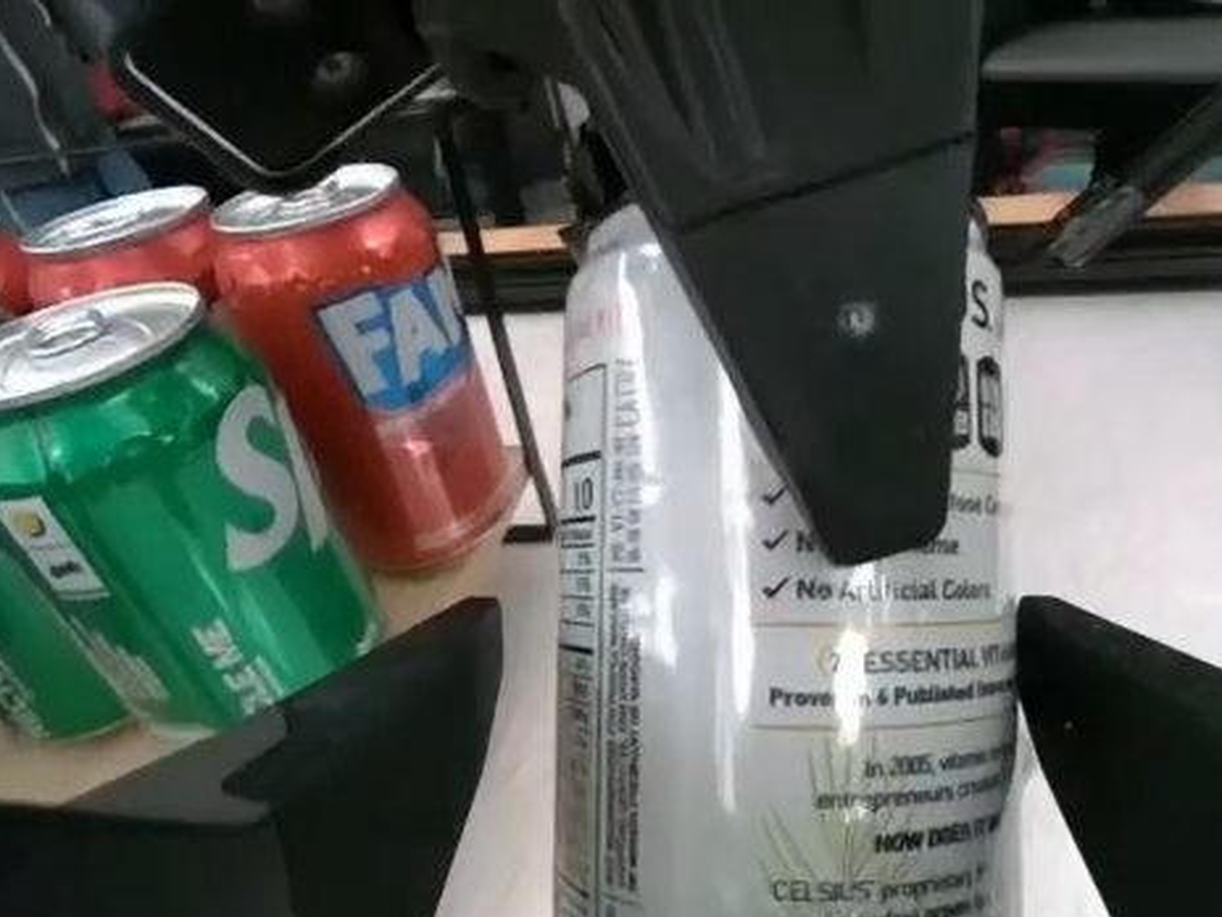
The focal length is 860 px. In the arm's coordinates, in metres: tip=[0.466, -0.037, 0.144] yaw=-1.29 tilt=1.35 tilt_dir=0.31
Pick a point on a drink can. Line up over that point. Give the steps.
Drink can: at (788, 683)
Going straight down, the gripper lands at: (750, 631)
Offset right in the image ≈ 0.004 m
Offset up in the image ≈ -0.020 m
Image right, in the arm's axes = (cos(yaw), sin(yaw)) = (cos(-1.29), sin(-1.29)) = (0.277, -0.961)
Image up, in the arm's axes = (-sin(yaw), cos(yaw)) = (0.961, 0.277)
Move = offset right × image right + offset up × image up = 0.004 × (0.277, -0.961) + (-0.020) × (0.961, 0.277) = (-0.018, -0.009) m
Goal = tip + move = (0.466, -0.037) + (-0.018, -0.009) = (0.448, -0.046) m
Length of the move = √((-0.018)² + (-0.009)²) = 0.02012 m
Lined up before the move (within 0.02 m)? 0.02012 ≥ 0.02, so no
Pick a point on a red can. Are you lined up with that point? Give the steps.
Red can: at (132, 238)
Going straight down, the gripper lands at: (750, 631)
Offset right in the image ≈ -0.165 m
Offset up in the image ≈ 0.163 m
Image right, in the arm's axes = (cos(yaw), sin(yaw)) = (cos(-1.29), sin(-1.29)) = (0.277, -0.961)
Image up, in the arm's axes = (-sin(yaw), cos(yaw)) = (0.961, 0.277)
Move = offset right × image right + offset up × image up = -0.165 × (0.277, -0.961) + 0.163 × (0.961, 0.277) = (0.111, 0.204) m
Goal = tip + move = (0.466, -0.037) + (0.111, 0.204) = (0.577, 0.167) m
Length of the move = √(0.111² + 0.204²) = 0.232 m
Lined up (within 0.02 m)? 0.232 ≥ 0.02, so no
